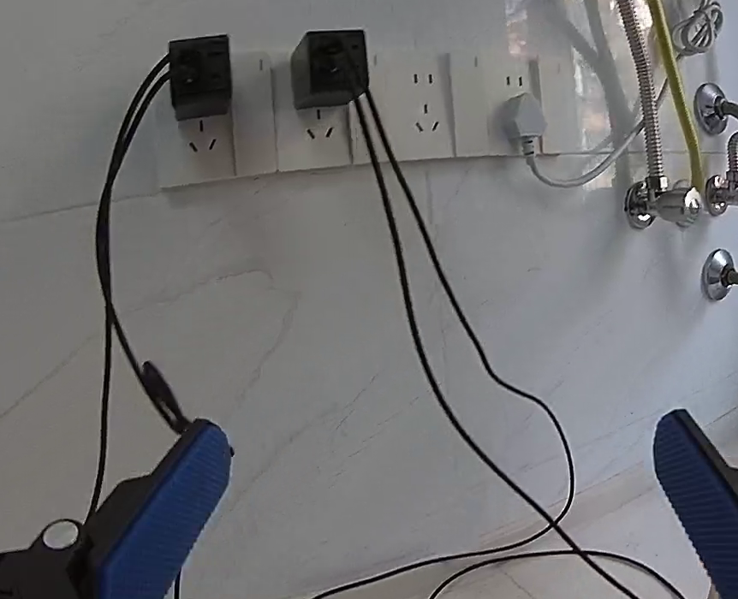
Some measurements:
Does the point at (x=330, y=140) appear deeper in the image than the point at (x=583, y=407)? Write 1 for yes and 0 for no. 0
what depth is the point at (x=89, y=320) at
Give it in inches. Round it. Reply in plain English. 14 in, roughly.
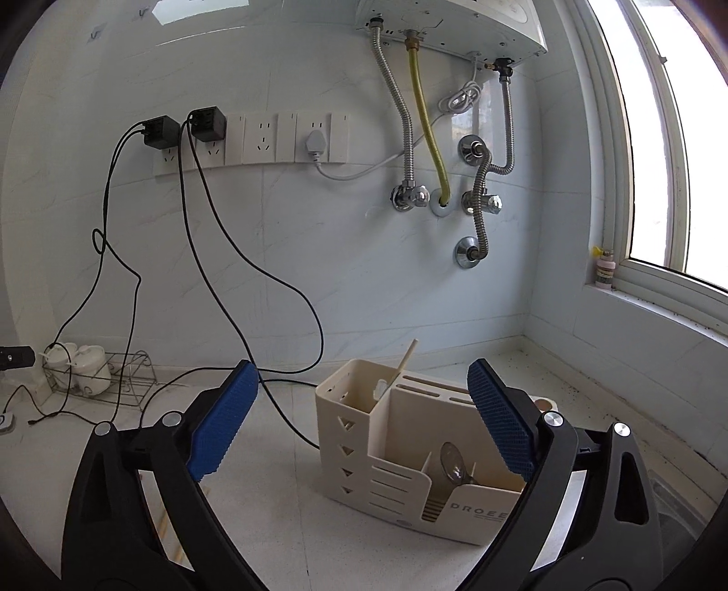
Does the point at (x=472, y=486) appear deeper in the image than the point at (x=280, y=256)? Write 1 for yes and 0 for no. 0
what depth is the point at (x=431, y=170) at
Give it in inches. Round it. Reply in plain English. 18 in, roughly.
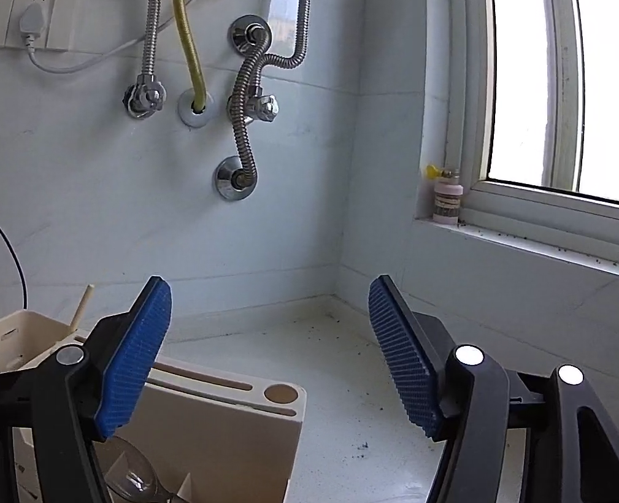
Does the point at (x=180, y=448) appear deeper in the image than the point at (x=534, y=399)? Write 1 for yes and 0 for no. 1
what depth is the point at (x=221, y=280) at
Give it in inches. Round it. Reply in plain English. 22 in, roughly.
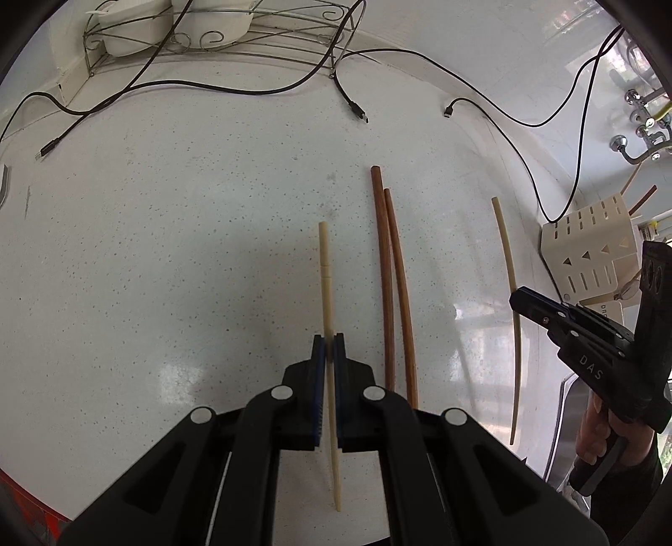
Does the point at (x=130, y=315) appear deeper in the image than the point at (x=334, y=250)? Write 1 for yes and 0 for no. 0
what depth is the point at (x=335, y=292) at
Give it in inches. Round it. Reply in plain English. 7 in, roughly.
